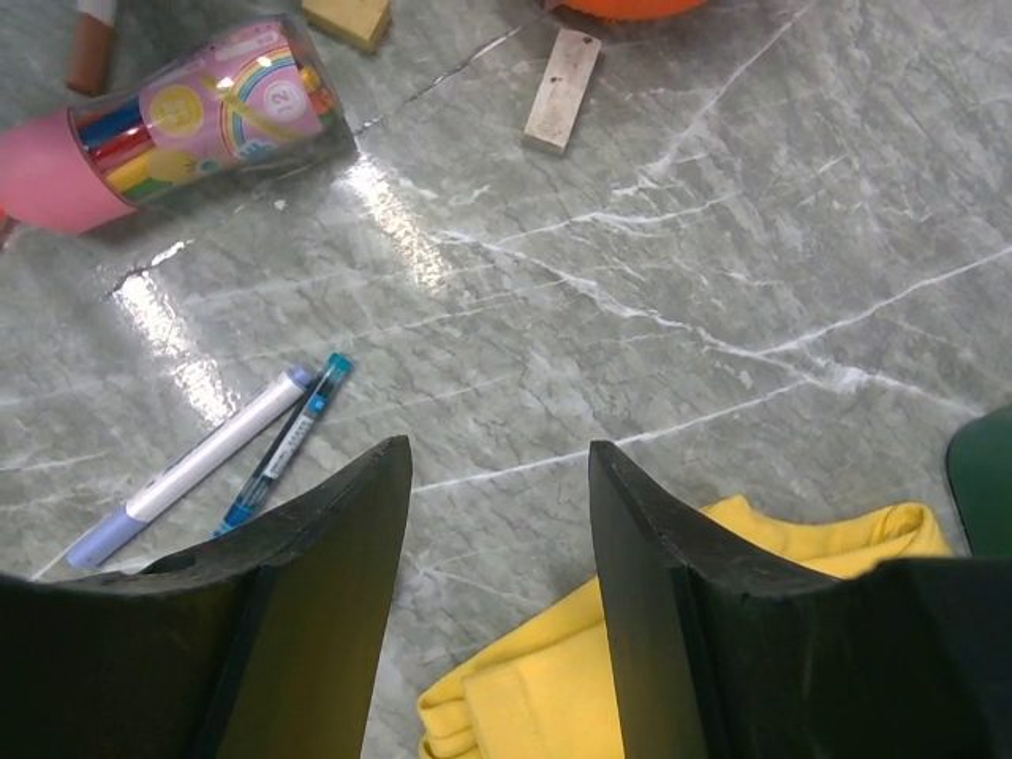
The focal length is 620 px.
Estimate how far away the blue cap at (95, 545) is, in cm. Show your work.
Actual size ≈ 3.0 cm
Opposite edges: (71, 565), (132, 517)
Apparent size = √((132 − 71)² + (565 − 517)²) = 78 px
Depth = focal length × actual size ÷ apparent size = 620 × 3.0 ÷ 78 = 23.8 cm
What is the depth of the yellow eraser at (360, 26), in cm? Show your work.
Actual size ≈ 3.1 cm
Opposite edges: (317, 26), (386, 26)
Apparent size = 386 − 317 = 69 px
Depth = focal length × actual size ÷ apparent size = 620 × 3.1 ÷ 69 = 27.9 cm
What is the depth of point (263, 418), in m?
0.265
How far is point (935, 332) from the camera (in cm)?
31.3
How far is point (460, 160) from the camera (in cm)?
28.6
